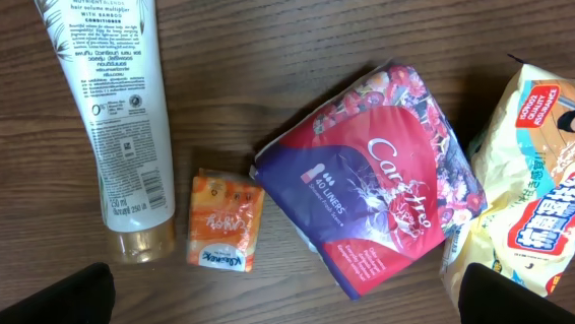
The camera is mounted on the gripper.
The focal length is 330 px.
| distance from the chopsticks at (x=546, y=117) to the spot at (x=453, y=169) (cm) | Can't see any chopsticks. |
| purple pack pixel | (x=377, y=200) |
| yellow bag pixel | (x=545, y=205) |
